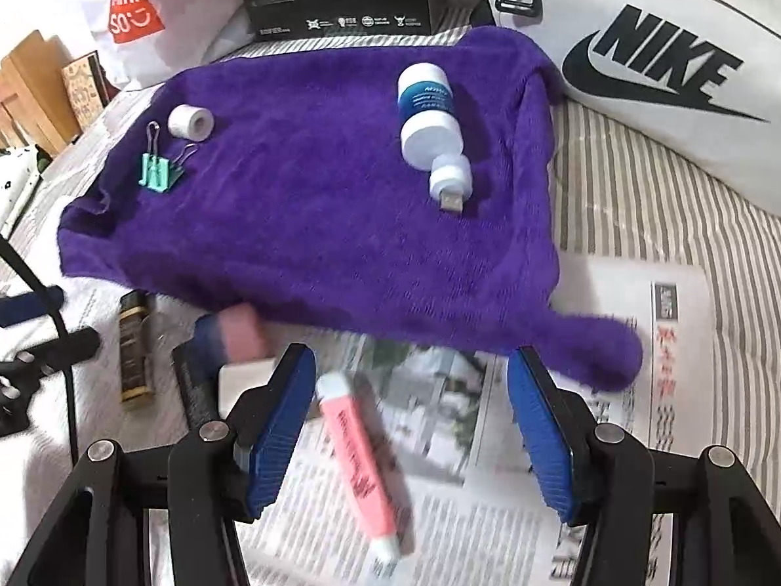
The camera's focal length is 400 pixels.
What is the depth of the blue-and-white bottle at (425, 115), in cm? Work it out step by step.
Real span ≈ 3.3 cm
Opposite edges: (400, 121), (454, 110)
Span in the image = √((454 - 400)² + (121 - 110)²) = 55 px
Depth = focal length × real span / span in the image = 400 × 3.3 / 55 = 24.0 cm
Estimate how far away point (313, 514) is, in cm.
14.5
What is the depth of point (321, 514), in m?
0.14
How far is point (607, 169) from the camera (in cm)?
23.7
